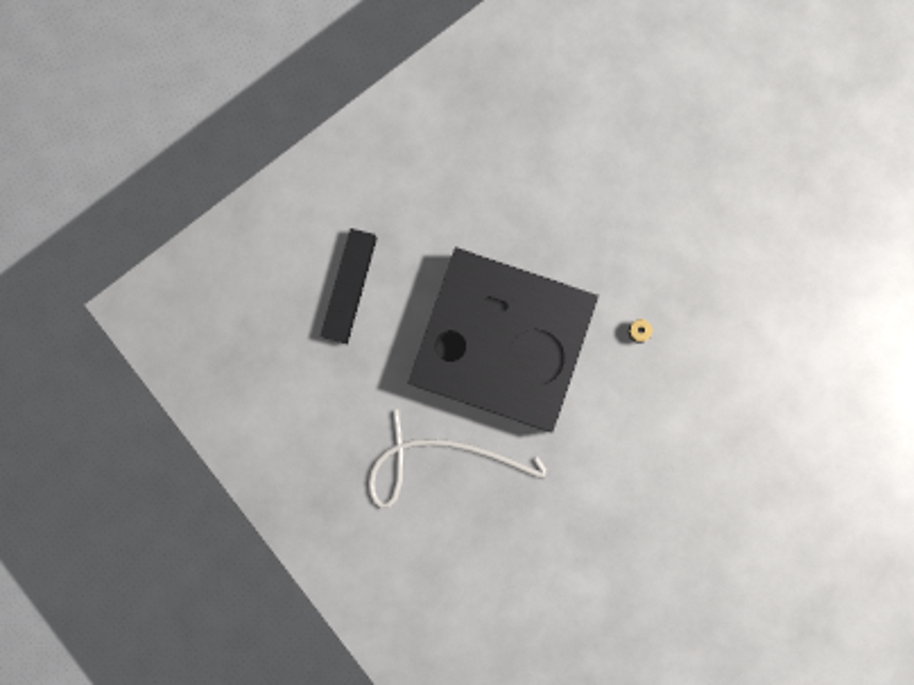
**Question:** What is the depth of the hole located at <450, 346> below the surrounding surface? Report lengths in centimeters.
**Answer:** 2.7

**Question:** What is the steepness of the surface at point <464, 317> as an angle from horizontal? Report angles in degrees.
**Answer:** 1

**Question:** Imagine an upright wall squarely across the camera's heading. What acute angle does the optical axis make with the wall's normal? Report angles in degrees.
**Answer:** 84

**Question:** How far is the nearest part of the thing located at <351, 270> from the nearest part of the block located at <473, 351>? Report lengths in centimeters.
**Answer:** 6.9

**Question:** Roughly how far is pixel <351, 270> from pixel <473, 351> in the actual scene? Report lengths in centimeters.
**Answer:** 14.0

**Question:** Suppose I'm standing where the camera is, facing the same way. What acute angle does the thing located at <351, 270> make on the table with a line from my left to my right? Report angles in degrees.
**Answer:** 75

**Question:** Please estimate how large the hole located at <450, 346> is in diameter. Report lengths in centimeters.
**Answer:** 2.8

